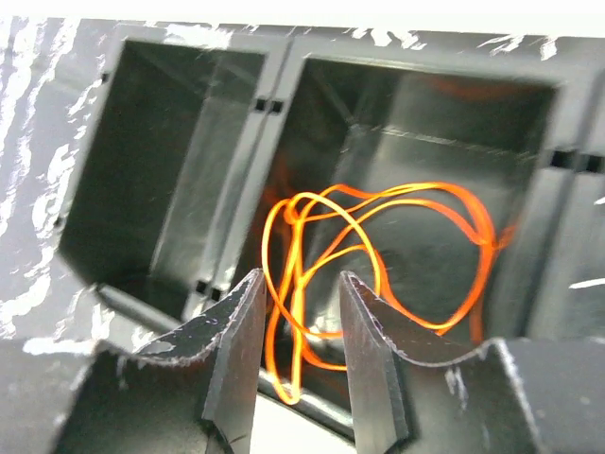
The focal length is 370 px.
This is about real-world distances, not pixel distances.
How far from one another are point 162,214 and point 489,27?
0.805 ft

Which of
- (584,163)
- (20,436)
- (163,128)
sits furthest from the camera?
(163,128)

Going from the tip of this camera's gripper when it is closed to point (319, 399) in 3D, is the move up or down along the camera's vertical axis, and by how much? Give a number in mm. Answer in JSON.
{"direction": "down", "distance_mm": 63}

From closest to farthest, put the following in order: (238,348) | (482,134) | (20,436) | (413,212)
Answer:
(20,436) → (238,348) → (482,134) → (413,212)

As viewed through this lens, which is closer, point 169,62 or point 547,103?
point 547,103

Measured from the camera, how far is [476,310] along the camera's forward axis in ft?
0.615

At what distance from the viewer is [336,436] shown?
0.585ft

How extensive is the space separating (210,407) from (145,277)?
23.5 cm

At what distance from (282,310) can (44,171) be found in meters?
0.304

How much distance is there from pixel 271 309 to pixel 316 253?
1.92 inches

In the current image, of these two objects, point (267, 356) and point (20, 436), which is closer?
point (20, 436)

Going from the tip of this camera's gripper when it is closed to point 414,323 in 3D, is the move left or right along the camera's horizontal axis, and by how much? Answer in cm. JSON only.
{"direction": "right", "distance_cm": 2.9}

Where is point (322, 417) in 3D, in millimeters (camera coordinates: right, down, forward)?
(8, 92, 182)

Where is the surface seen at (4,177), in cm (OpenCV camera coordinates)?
(-31.1, -5.5, 37.7)

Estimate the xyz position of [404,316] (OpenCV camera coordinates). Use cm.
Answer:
(2.6, 2.2, 9.6)

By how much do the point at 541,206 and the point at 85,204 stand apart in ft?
0.767

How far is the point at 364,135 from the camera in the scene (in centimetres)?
22.9

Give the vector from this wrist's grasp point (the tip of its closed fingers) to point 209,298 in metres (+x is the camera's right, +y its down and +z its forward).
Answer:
(-0.042, 0.011, 0.019)

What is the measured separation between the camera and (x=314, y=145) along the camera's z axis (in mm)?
197

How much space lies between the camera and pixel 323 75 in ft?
0.571

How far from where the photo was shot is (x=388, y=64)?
15.0 cm

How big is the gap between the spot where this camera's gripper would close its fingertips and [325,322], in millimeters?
83

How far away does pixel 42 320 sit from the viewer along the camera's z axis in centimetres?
32.8

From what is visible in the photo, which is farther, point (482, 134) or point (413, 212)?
point (413, 212)

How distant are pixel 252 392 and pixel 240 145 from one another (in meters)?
0.108

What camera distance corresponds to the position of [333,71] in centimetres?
16.9

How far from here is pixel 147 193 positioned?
0.260 meters
